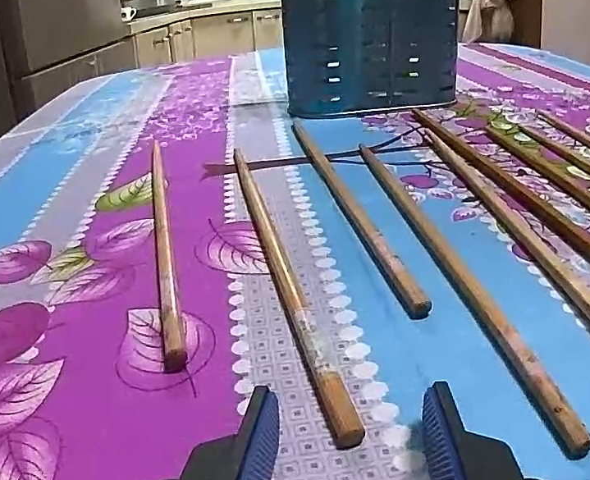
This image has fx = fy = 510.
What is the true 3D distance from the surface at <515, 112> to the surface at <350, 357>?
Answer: From the surface at <515, 112> to the surface at <350, 357> it is 326 mm.
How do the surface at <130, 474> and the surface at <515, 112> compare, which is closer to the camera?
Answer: The nearer to the camera, of the surface at <130, 474> and the surface at <515, 112>, is the surface at <130, 474>.
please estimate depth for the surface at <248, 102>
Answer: As far as I can tell, the surface at <248, 102> is 454 mm from the camera.
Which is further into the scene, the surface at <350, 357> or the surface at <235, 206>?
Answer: In this photo, of the surface at <350, 357> and the surface at <235, 206>, the more distant one is the surface at <235, 206>.
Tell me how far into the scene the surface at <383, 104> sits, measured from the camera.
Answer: Seen from the camera, the surface at <383, 104> lies at a depth of 392 mm.
